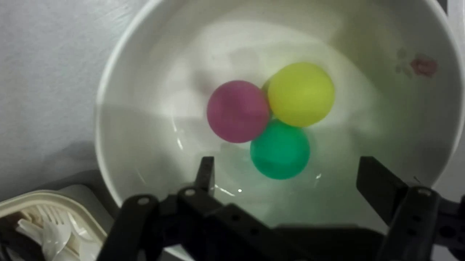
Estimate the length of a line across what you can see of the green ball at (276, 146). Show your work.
Physical size ≈ 3.7 cm
Opposite edges: (261, 133), (302, 170)
Size in the image = √((302 − 261)² + (170 − 133)²) = 55 px
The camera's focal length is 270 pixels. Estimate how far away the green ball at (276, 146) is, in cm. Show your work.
Depth = focal length × physical size / size in the image = 270 × 3.7 / 55 = 18.2 cm
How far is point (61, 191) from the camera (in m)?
0.184
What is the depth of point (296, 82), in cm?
15.3
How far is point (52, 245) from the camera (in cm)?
24.5
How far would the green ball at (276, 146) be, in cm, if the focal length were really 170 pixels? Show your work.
Depth = focal length × physical size / size in the image = 170 × 3.7 / 55 = 11.4 cm
